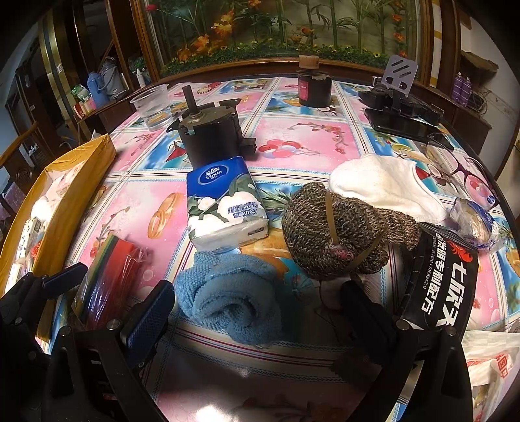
Query: Looking at the picture, what's the actual width of the blue tissue pack seen at (226, 213), in centimeters?
Result: 5.2 centimeters or so.
Query: What depth does the camera see the blue tissue pack seen at (226, 213) at, in centimeters?
Result: Depth: 13.0 centimeters.
Query: Which of the blue cloth seen at (231, 293) and the white cloth seen at (385, 182) is at the front, depth-wise?
Result: The blue cloth is nearer the lens.
